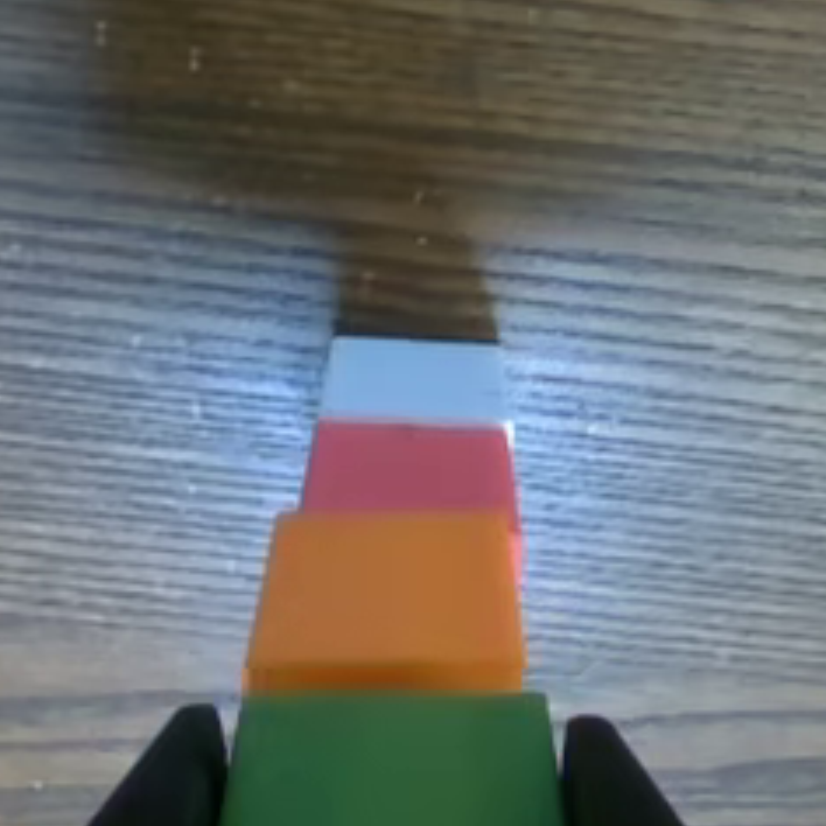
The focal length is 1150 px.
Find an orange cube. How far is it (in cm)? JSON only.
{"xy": [390, 589], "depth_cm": 10.3}
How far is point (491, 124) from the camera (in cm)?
16.0
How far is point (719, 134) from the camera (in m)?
0.161
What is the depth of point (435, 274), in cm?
17.0
